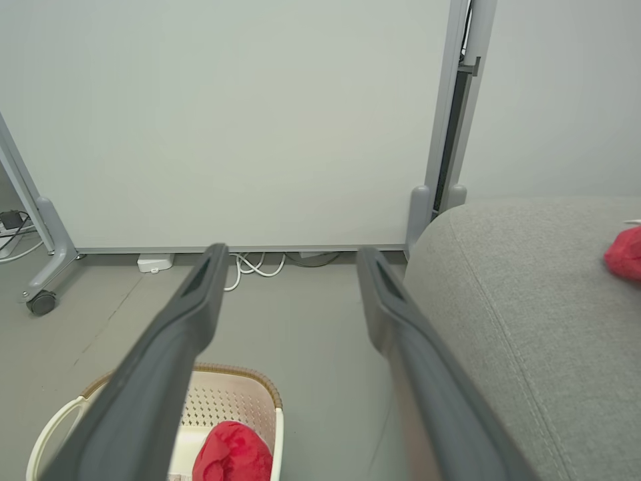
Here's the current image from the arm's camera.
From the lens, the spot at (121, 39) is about 58.6cm away.
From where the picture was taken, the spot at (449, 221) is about 46.2cm away.
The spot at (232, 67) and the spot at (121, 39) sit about 22.2cm from each other.
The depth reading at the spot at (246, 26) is 57.9cm.
